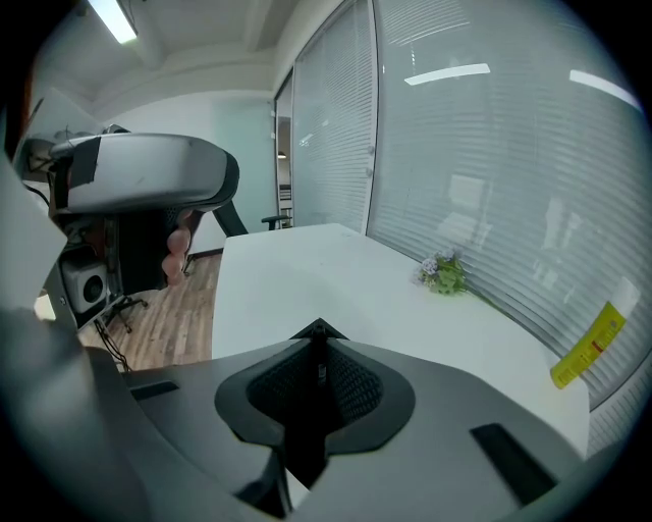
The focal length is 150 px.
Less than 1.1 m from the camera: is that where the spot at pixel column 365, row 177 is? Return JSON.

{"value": true}

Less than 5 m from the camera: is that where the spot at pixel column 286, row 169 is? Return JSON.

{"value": true}

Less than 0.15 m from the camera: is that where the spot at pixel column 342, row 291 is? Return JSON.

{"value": false}

